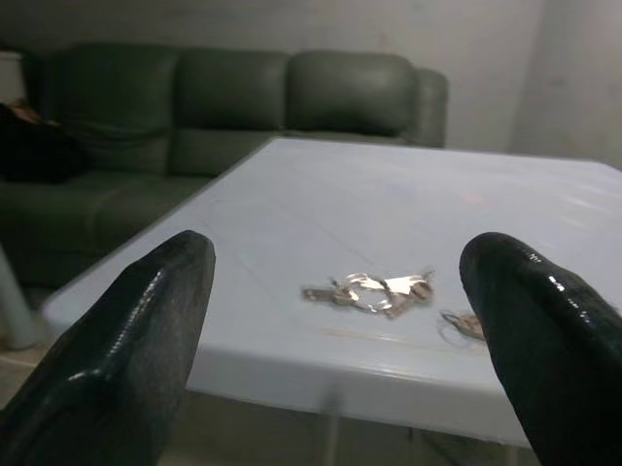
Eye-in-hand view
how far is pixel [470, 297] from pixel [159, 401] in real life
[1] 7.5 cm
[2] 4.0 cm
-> [1]
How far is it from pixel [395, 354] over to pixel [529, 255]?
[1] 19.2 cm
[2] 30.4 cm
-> [1]
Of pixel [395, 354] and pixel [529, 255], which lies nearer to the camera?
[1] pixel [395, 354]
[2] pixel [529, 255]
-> [2]
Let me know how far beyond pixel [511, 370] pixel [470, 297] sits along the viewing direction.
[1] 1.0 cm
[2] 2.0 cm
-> [2]
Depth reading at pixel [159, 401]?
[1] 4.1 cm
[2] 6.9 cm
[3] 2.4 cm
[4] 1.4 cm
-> [2]
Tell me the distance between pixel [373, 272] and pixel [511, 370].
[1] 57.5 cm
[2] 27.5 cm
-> [2]
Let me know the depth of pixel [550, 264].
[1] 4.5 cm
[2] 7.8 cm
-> [2]
